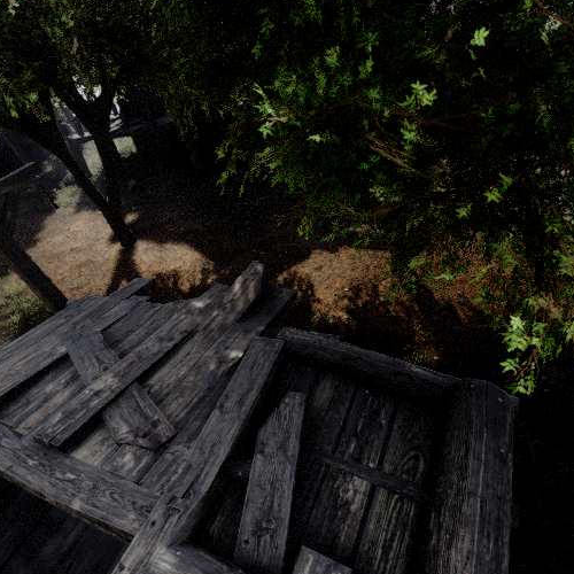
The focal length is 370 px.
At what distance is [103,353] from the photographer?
194 inches

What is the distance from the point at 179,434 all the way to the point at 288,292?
2.66 metres

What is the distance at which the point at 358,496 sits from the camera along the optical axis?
116 inches

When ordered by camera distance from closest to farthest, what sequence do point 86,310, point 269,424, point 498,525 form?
point 498,525 < point 269,424 < point 86,310

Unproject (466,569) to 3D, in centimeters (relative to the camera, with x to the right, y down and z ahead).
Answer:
(114, 180, 214)

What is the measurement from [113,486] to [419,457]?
9.00 feet

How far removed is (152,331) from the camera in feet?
17.5

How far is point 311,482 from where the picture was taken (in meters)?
3.05

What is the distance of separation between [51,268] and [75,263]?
0.92m

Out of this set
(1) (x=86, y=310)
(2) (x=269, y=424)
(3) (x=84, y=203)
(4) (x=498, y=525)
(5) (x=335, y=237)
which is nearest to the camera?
(4) (x=498, y=525)

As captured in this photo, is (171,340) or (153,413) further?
(171,340)

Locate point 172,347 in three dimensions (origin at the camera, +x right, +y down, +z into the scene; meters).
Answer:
(-1.48, 0.80, 4.80)

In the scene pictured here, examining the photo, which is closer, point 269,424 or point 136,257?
point 269,424

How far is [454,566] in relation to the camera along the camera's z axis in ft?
7.18

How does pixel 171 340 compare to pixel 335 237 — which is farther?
pixel 335 237

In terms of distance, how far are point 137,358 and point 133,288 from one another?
2524mm

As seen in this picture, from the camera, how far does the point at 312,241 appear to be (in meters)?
12.1

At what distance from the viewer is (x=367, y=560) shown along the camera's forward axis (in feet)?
8.57

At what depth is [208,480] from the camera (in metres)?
2.98

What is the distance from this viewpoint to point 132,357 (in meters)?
4.69

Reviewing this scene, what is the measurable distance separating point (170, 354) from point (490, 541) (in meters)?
3.89

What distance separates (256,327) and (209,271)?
7398 millimetres

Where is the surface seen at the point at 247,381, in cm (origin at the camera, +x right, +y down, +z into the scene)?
(-40, 97, 366)
